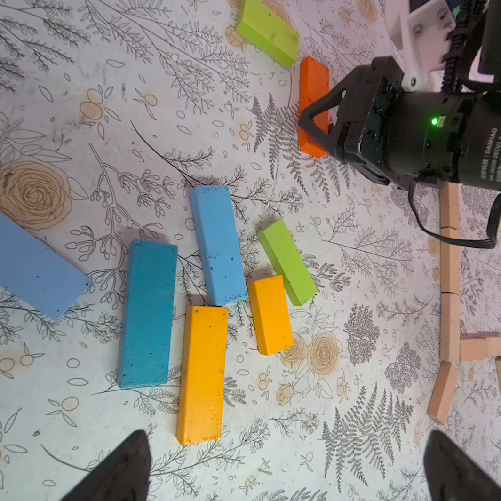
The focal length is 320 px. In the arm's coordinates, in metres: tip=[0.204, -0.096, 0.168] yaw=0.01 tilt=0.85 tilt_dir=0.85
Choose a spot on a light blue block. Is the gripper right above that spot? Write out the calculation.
Light blue block: pixel (17, 263)
Going straight down, the gripper lands at: (158, 369)
Gap right in the image: about -0.077 m
Gap up in the image: about 0.060 m
Image right, in the arm's axes = (cos(yaw), sin(yaw)) = (cos(0.01), sin(0.01)) = (1.000, 0.010)
Image up, in the arm's axes = (-sin(yaw), cos(yaw)) = (-0.010, 1.000)
Move = gap right * image right + gap up * image up = -0.077 * (1.000, 0.010) + 0.060 * (-0.010, 1.000) = (-0.078, 0.059) m
Target = tip + move = (0.204, -0.096) + (-0.078, 0.059) = (0.126, -0.037) m
Distance to move = sqrt((-0.078)^2 + 0.059^2) = 0.098 m
Lined up (within 0.02 m)? 0.098 >= 0.02, so no
